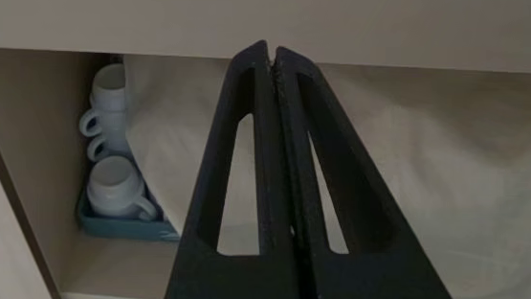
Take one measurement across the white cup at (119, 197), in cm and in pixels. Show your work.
Physical size: about 8.1 cm
Edge pixels: (101, 160), (129, 218)
Size in the image = sqrt((129 - 101)^2 + (218 - 160)^2) = 64 px
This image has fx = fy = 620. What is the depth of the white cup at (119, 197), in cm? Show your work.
Depth = focal length * physical size / size in the image = 620 * 8.1 / 64 = 78.5 cm
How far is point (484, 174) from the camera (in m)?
0.66
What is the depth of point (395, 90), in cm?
68.3
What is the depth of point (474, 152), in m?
0.66
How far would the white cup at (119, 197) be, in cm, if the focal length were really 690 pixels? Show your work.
Depth = focal length * physical size / size in the image = 690 * 8.1 / 64 = 87.3 cm
